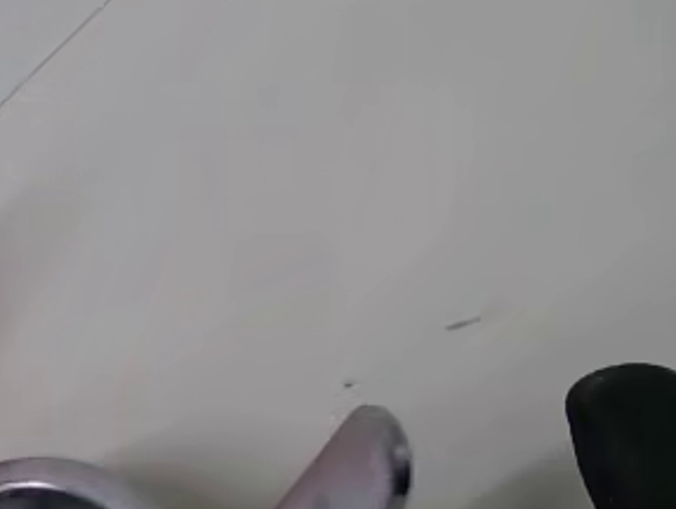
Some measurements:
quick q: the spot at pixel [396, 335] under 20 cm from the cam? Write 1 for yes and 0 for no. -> 1
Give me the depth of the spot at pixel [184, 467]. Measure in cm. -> 16.8 cm.
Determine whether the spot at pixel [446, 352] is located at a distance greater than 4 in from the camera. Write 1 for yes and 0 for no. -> 1
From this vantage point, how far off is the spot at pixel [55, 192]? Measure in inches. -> 10.4 in.
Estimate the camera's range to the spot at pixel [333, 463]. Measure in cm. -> 8.3 cm.
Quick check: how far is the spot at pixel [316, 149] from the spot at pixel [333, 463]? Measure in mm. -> 122 mm.
